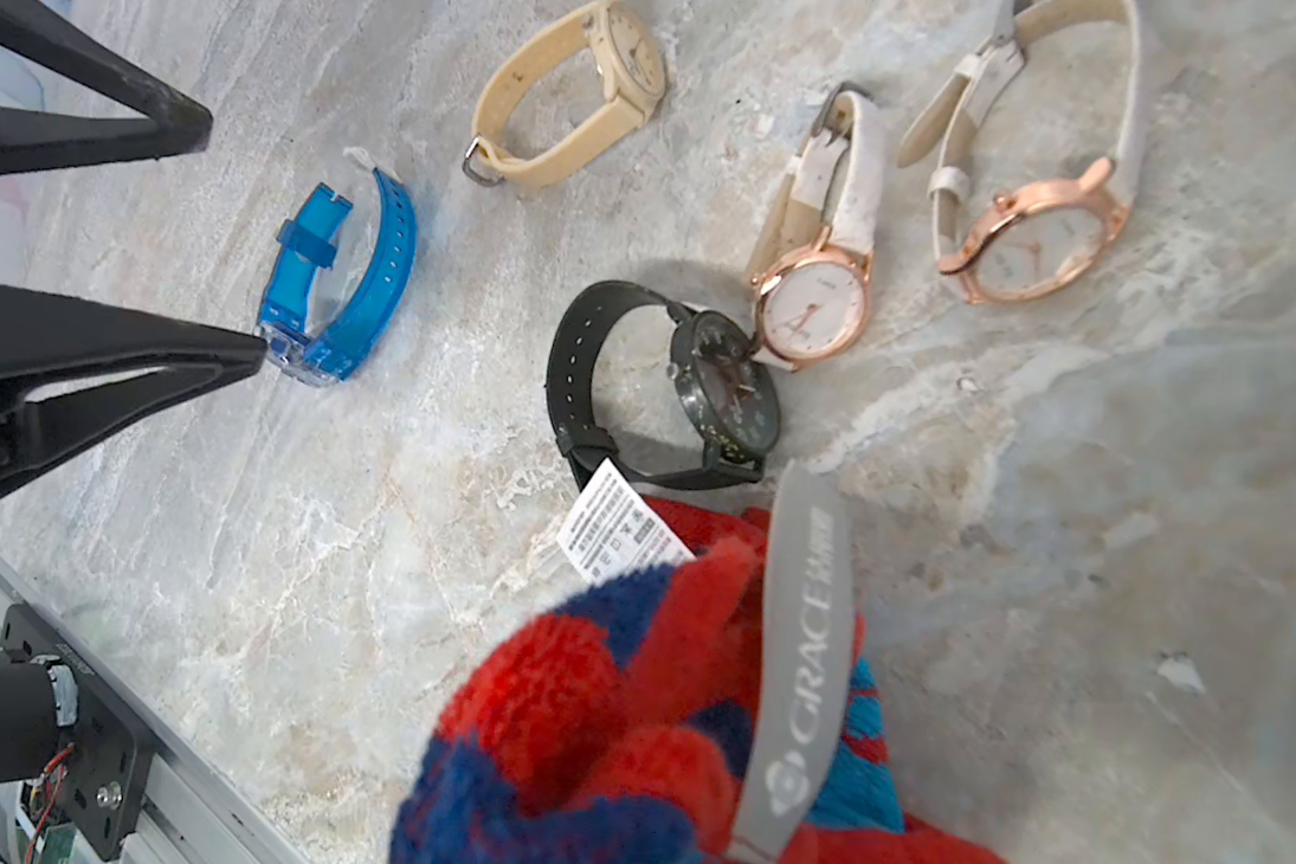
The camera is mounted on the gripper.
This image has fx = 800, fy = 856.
1. If the blue watch near <323, 359> gets towed away from the middle of the image, which side goes first, right or left?
A: left
B: right
A
2. In top-left-origin pixel coordinates, is the y of the dial near <813, 309> minus the y of the beige watch near <600, 28> positive or negative?
A: positive
B: negative
A
3. From the camera's view, which side of the beige watch near <600, 28> should you push, right or left, to slide it toward the dial near <813, 309>?
A: left
B: right
A
4. Does the right half of the photo contain less or more of the blue watch near <323, 359> than the left half?
A: more
B: less
B
5. Suppose wrapping paper unrolled sideways across the frame reached the dial near <813, 309> first and the beige watch near <600, 28> second. Which edge, left or right, did it start at?
A: left
B: right
B
